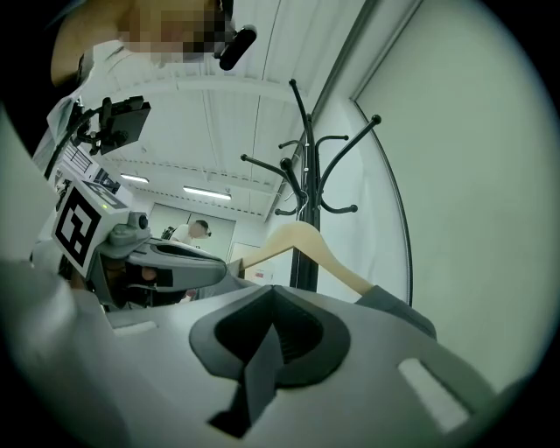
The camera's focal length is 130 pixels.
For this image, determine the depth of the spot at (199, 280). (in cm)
It's 11.4 cm away.
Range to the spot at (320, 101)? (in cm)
Looks like 111.4 cm.
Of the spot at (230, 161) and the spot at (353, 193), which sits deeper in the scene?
The spot at (230, 161), it's more distant.
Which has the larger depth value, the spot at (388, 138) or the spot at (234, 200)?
The spot at (234, 200) sits farther back.
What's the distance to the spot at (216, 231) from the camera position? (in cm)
Estimated at 435.1 cm.
